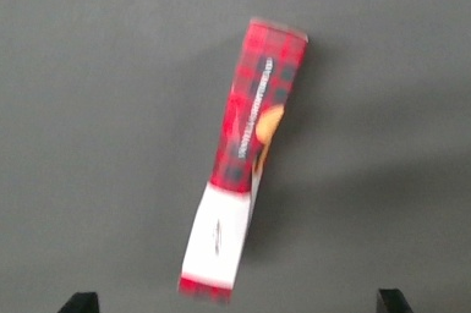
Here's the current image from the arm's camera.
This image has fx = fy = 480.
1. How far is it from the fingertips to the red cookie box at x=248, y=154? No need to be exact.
Approximately 186 mm
